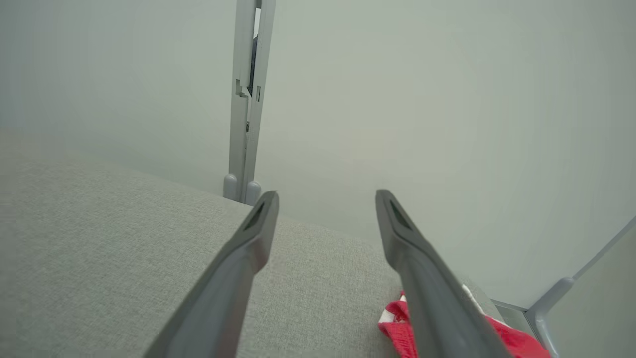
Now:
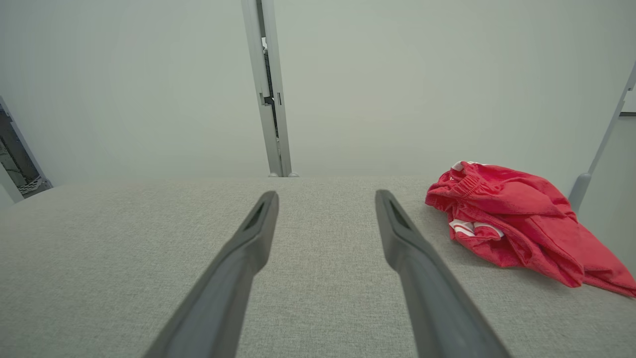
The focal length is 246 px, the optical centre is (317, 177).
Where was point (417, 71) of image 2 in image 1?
[427, 115]
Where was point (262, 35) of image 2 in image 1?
[256, 15]
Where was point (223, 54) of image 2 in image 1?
[203, 20]
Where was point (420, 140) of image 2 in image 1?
[406, 192]
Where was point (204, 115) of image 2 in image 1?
[166, 86]
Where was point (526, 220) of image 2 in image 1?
out of view
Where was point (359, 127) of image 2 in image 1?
[342, 156]
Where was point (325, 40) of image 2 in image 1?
[330, 42]
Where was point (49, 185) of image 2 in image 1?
out of view
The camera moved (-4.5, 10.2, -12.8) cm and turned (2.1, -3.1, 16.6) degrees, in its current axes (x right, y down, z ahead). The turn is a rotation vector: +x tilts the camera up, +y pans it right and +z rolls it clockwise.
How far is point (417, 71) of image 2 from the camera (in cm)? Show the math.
Match in image 1: (427, 115)
Lens distortion: small
With the camera's turn undone = (427, 115) rotated by (-2.1, 3.1, -16.6) degrees = (420, 92)
Shift in y = 92 - 71 = 21 px
Pixels from centre = 92 - 177 = -85 px
Depth = (focal length × move down - pixels from centre × move ahead) / shift = (246 × 10.2 - (-85) × (-12.8)) / 21 = (2509.2 - 1088) / 21 = 1421.2 / 21 = 67.7 cm
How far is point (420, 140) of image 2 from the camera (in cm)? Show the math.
Match in image 1: (406, 192)
Lens distortion: small
With the camera's turn undone = (406, 192) rotated by (-2.1, 3.1, -16.6) degrees = (423, 173)
Shift in y = 173 - 140 = 33 px
Pixels from centre = 173 - 177 = -4 px
Depth = (focal length × move down - pixels from centre × move ahead) / shift = (246 × 10.2 - (-4) × (-12.8)) / 33 = (2509.2 - 51.2) / 33 = 2458 / 33 = 74.5 cm
